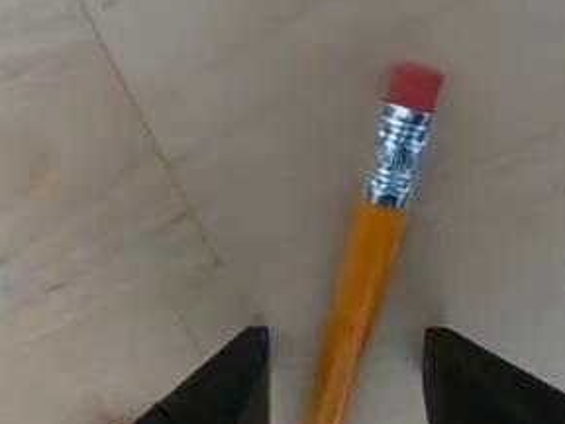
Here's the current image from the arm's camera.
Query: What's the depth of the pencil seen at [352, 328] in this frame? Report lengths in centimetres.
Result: 10.7
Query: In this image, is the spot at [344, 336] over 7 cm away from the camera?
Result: Yes.
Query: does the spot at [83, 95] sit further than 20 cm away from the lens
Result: No.
